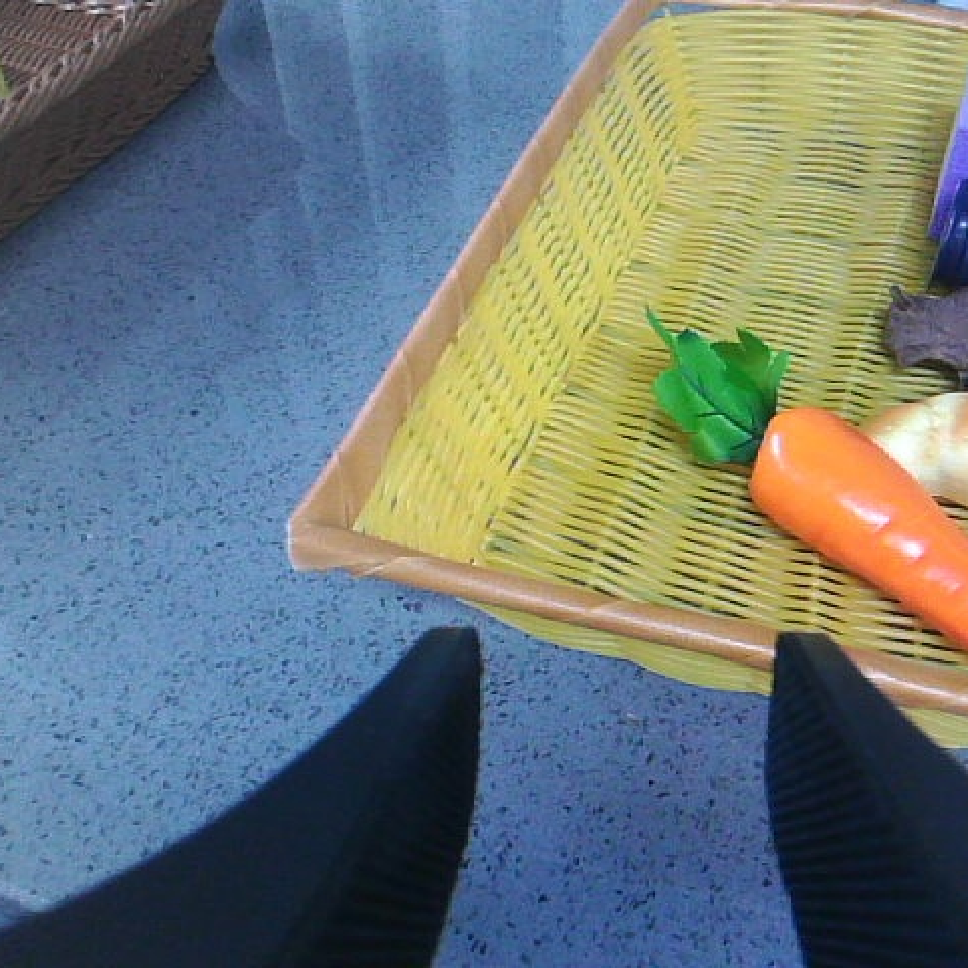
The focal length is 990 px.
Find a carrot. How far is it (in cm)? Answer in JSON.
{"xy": [916, 555], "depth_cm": 30.3}
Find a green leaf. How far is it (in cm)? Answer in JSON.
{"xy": [714, 394], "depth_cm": 34.5}
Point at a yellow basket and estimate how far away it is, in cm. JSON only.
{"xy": [535, 585], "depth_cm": 23.8}
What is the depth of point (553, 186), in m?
0.377
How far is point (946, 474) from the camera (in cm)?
33.8
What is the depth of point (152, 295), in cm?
41.8
